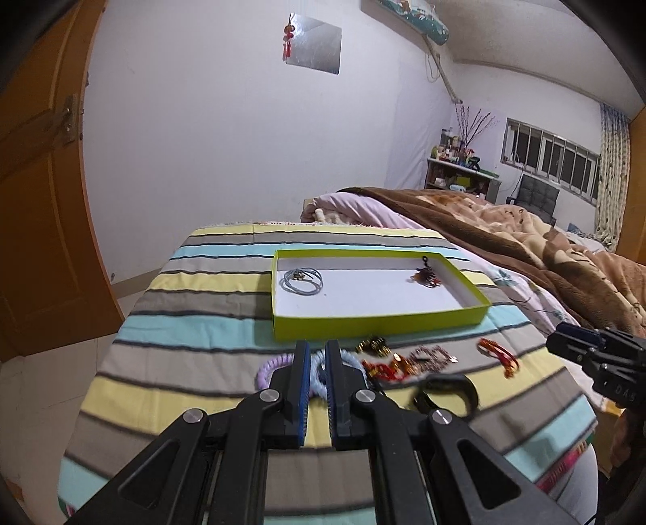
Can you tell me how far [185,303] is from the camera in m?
0.283

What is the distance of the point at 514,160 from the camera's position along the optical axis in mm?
1760

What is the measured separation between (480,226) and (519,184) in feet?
6.158

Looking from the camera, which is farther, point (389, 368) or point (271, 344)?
point (271, 344)

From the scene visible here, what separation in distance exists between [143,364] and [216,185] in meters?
1.193

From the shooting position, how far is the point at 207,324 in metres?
0.259

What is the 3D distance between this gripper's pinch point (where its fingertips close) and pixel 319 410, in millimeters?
92

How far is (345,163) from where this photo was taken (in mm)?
1597

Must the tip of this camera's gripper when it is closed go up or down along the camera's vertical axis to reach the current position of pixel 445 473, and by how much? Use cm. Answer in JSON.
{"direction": "down", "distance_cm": 1.6}

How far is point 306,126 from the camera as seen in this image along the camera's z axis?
1284mm

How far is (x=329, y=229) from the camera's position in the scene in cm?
52.7

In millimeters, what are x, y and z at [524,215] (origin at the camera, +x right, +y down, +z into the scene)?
(1024, -333, 899)

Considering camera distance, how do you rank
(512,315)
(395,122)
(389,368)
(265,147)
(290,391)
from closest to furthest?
(290,391) < (389,368) < (512,315) < (265,147) < (395,122)

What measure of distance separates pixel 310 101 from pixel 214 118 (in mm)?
590

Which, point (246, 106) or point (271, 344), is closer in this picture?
point (271, 344)

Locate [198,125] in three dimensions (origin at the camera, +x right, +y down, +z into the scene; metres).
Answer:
(-0.602, -0.775, 0.937)

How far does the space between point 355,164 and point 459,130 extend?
62.93 inches

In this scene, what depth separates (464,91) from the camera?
181.3 cm

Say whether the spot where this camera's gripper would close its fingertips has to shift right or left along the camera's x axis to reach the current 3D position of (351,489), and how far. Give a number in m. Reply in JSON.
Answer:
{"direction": "right", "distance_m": 0.022}

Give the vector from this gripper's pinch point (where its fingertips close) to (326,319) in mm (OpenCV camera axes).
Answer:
(6, 1, 107)

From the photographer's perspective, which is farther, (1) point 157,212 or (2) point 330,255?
(1) point 157,212

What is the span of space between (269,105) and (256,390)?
4.610ft

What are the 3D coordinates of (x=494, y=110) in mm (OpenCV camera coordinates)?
(1851, -1826, 1664)

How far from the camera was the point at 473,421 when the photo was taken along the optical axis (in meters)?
0.171

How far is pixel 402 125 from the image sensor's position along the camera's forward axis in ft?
5.688

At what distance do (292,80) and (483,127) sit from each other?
2.133 meters

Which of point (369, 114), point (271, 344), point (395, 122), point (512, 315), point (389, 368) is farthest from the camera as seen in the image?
point (395, 122)
